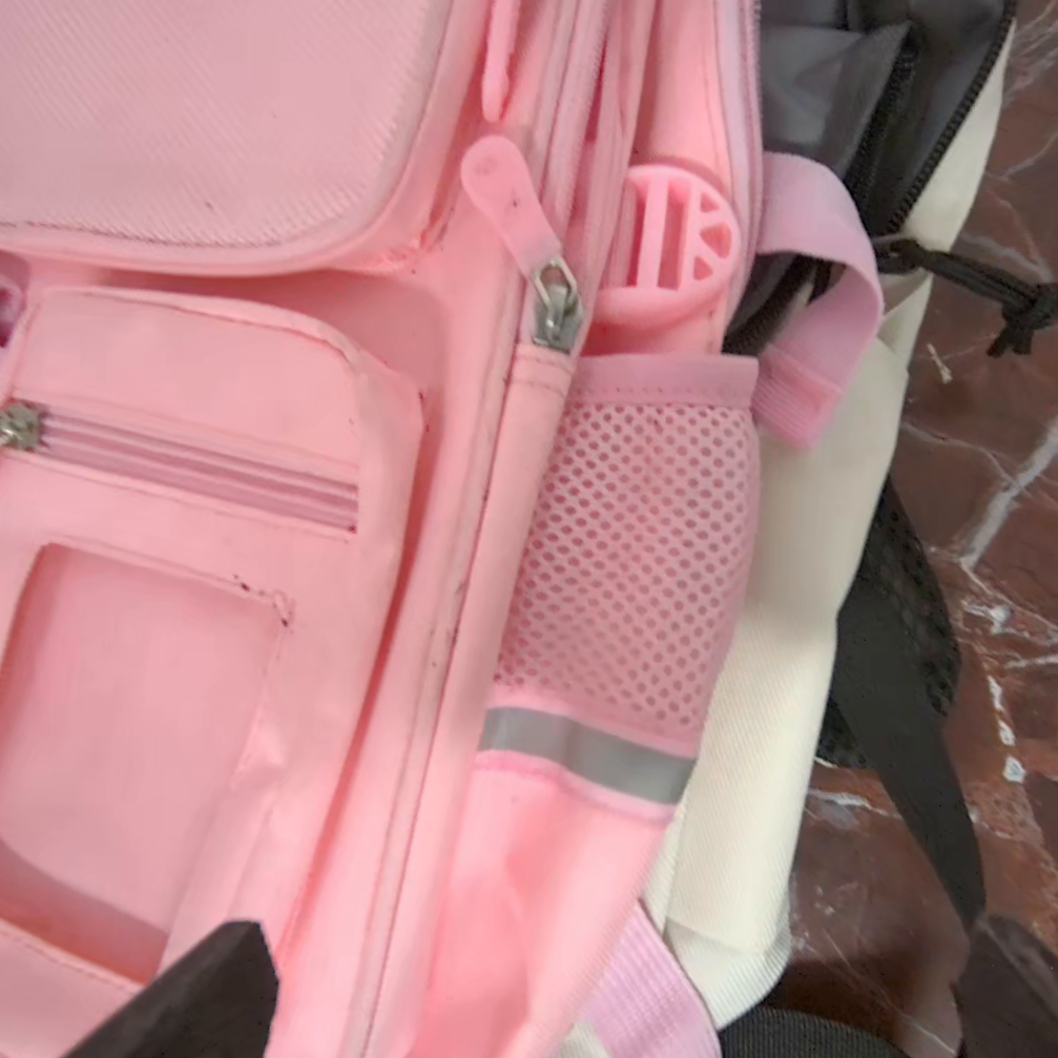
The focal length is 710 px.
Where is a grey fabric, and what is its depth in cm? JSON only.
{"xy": [593, 753], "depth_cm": 14.9}
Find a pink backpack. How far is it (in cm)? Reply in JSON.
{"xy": [187, 434], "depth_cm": 15.3}
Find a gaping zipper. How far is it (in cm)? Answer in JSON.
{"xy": [25, 430], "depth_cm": 16.0}
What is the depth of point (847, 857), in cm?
20.1
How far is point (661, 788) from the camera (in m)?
0.147
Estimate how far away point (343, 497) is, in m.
0.146
